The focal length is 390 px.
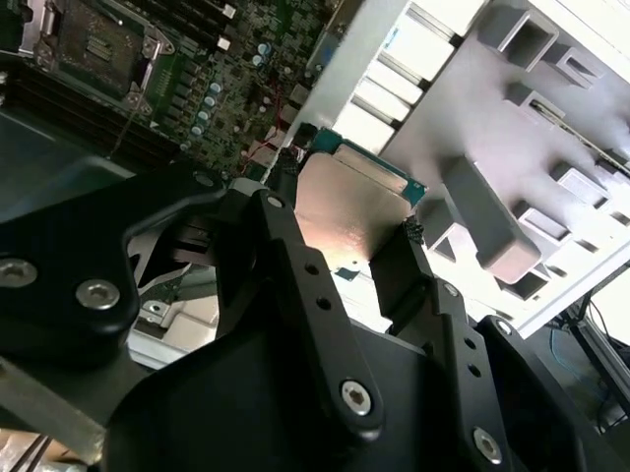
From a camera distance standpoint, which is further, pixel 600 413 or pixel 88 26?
pixel 600 413

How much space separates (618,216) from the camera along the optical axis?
390 millimetres

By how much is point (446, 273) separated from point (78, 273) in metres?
0.416

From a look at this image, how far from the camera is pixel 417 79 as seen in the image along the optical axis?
12.81 inches

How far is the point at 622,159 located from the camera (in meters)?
0.328

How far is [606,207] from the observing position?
0.372 meters

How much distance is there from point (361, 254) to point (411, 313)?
0.126 feet

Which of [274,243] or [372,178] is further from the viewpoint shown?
[372,178]

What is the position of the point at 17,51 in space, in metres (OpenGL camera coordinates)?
(-0.234, 0.145, -0.306)

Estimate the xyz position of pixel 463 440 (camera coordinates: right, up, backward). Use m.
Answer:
(0.025, -0.035, -0.065)

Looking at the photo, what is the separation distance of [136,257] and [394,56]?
294 mm

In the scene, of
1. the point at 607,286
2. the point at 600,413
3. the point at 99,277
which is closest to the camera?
the point at 99,277

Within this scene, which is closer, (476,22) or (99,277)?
(99,277)

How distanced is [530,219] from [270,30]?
0.290 meters

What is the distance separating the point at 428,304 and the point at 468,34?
0.898 ft

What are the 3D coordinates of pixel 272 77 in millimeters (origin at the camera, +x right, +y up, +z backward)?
(-32, 124, -308)

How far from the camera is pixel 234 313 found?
9.8 cm

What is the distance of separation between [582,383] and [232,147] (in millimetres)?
2100

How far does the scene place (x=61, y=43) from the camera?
300 millimetres

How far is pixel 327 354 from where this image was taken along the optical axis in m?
0.067

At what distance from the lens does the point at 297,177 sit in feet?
0.432

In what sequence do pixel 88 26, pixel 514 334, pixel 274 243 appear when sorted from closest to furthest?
1. pixel 274 243
2. pixel 514 334
3. pixel 88 26

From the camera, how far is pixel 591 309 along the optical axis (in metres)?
1.169
